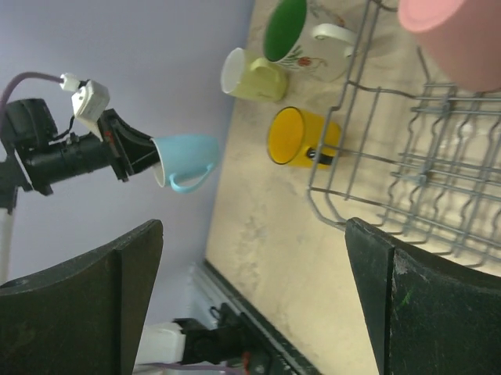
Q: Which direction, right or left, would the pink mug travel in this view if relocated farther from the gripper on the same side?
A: Right.
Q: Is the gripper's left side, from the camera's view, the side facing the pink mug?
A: No.
